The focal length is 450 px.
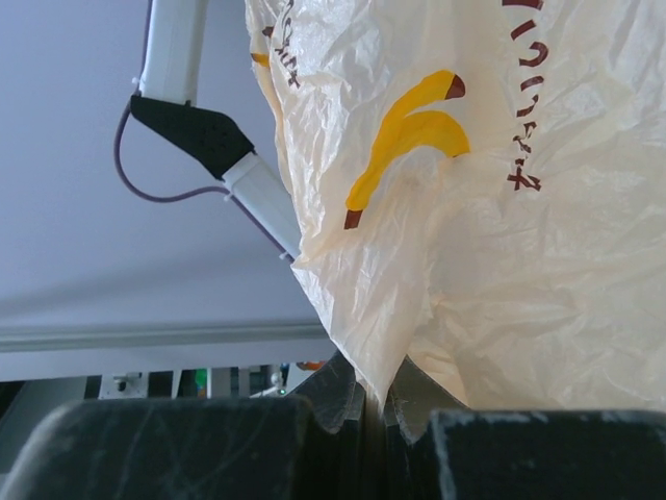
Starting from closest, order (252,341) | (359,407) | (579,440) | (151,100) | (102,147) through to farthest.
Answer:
1. (579,440)
2. (359,407)
3. (151,100)
4. (102,147)
5. (252,341)

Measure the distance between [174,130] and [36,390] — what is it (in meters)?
3.736

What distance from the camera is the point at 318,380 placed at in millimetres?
96

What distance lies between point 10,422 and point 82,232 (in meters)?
3.250

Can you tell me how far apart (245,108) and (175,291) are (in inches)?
15.44

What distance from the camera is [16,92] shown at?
717 mm

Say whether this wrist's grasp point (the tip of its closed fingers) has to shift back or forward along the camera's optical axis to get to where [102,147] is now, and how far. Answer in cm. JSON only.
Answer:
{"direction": "forward", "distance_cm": 62.6}

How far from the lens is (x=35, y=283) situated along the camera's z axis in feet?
2.940

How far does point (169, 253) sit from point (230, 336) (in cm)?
23.6

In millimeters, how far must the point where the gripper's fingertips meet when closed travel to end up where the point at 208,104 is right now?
706

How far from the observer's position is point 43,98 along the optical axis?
72.6 centimetres

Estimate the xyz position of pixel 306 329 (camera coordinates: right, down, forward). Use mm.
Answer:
(-57, 178, 1022)

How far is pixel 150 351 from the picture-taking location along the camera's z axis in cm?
103.8

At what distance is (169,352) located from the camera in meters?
1.043

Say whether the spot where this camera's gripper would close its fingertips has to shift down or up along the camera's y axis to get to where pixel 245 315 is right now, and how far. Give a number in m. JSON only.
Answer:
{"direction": "down", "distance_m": 0.110}

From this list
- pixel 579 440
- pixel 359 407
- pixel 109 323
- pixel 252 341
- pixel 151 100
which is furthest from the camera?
pixel 252 341

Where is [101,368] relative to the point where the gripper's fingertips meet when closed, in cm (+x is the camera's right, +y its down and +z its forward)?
(-52.5, 23.5, 90.6)

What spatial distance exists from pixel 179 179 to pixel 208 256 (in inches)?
6.35

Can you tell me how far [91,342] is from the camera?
0.974 metres

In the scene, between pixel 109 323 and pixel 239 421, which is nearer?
pixel 239 421

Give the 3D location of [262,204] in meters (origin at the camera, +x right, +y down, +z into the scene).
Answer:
(-0.088, -0.058, 0.593)

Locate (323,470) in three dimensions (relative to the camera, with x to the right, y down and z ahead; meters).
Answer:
(-0.001, 0.021, 0.044)

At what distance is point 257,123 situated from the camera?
78.8 centimetres

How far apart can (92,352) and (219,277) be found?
352 millimetres

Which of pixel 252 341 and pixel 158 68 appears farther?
pixel 252 341

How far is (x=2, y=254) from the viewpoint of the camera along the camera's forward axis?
0.857 metres

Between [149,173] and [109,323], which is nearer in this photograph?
[149,173]
